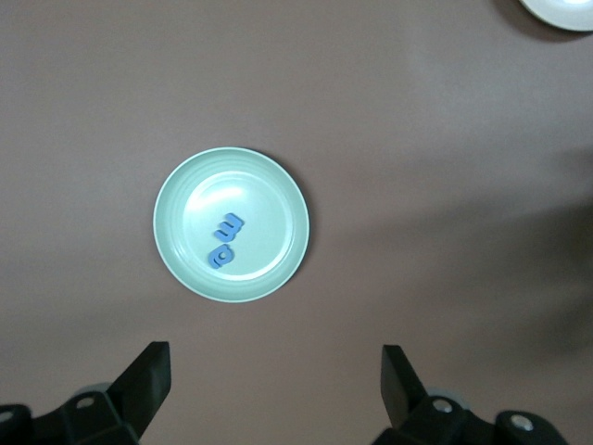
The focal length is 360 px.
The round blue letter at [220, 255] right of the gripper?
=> No.
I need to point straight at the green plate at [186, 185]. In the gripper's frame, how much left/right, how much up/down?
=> Left 13.6cm / up 8.8cm.
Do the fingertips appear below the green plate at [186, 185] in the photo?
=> Yes.
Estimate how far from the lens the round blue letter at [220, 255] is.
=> 48.2cm.
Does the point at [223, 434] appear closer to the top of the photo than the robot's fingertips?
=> No.
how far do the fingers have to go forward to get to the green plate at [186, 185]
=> 30.9cm.
